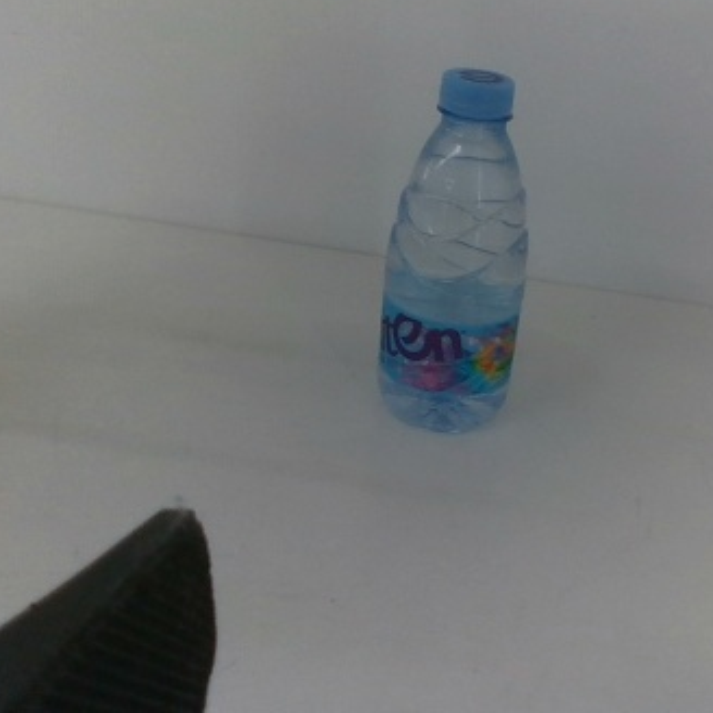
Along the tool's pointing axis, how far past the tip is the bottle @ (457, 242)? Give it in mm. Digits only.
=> 308
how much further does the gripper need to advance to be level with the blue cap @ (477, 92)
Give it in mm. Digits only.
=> 306
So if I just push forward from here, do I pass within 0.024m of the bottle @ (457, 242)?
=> no
